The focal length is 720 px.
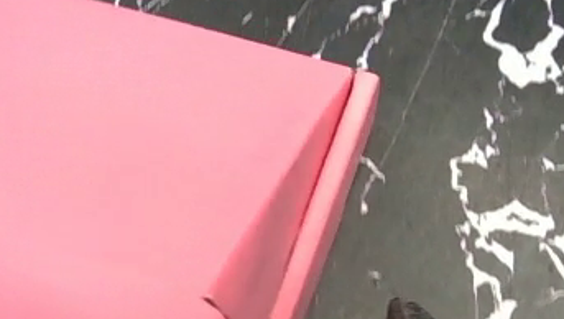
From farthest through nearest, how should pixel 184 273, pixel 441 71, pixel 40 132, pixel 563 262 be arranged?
pixel 441 71
pixel 563 262
pixel 40 132
pixel 184 273

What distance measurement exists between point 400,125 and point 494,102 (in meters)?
0.03

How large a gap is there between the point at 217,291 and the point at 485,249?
0.08 meters

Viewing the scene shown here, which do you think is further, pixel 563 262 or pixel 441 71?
pixel 441 71

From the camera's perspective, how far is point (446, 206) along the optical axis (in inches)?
7.00

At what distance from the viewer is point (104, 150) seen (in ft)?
0.44

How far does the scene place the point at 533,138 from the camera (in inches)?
7.23

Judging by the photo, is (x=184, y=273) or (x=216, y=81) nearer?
(x=184, y=273)

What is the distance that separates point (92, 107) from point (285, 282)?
0.165 ft

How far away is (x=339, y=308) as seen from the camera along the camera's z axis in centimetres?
16.9

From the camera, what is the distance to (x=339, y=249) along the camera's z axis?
0.17m

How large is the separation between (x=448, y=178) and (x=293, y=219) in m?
0.06

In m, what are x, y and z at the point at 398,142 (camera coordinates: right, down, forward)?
(0.031, -0.004, 0.186)

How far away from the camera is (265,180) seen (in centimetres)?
13.2

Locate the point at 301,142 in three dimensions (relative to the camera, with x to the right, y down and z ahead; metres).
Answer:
(0.004, -0.003, 0.140)

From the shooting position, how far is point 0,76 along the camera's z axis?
145mm

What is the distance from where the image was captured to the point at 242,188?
0.13 meters

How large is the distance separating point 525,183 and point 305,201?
0.07m

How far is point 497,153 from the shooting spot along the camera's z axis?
183 mm

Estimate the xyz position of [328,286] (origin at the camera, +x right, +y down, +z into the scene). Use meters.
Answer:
(0.011, 0.031, 0.171)

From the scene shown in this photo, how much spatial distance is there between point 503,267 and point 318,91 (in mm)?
64

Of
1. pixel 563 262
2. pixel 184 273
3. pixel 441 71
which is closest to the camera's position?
pixel 184 273

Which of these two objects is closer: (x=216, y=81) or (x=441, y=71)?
(x=216, y=81)
